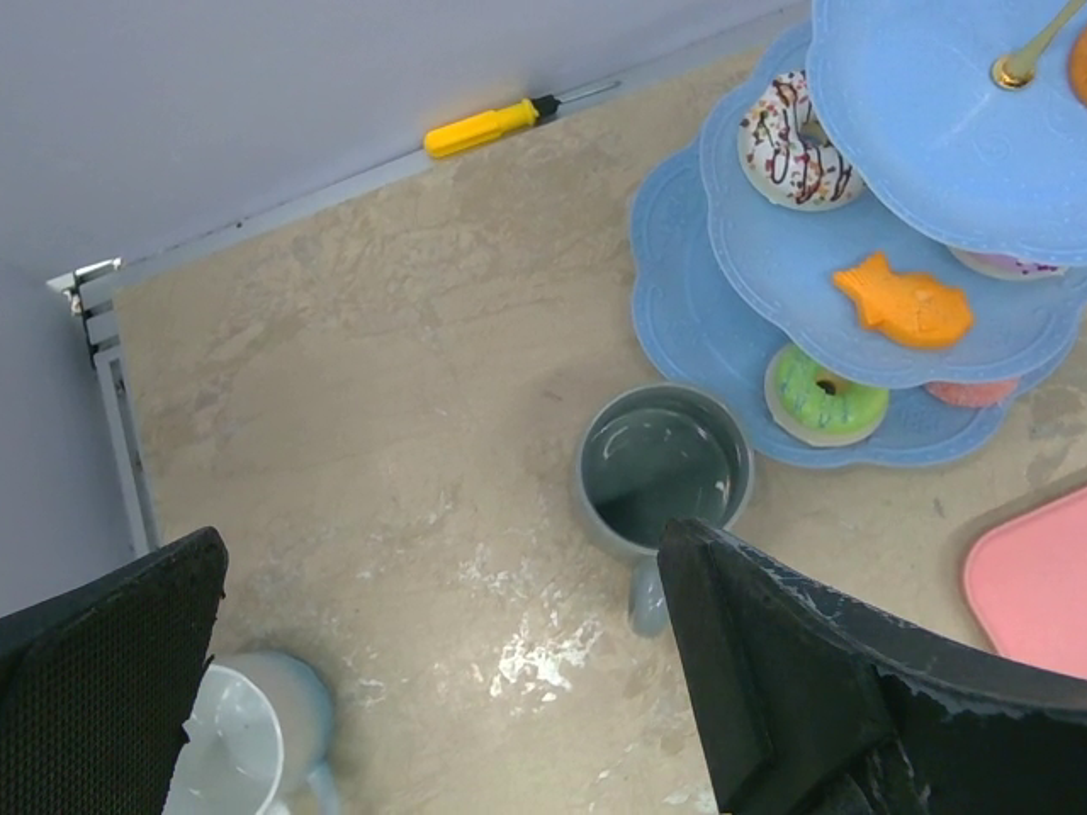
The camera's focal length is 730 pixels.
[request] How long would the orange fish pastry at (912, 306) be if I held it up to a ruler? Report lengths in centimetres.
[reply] 6.4
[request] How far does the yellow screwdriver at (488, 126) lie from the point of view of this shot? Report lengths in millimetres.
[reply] 524
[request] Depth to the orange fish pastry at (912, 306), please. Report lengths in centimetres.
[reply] 34.5
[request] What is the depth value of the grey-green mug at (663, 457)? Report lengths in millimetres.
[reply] 441
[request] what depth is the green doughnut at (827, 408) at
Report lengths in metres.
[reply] 0.410
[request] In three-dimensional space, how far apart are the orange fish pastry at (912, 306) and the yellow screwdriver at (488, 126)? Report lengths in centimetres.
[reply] 31.2
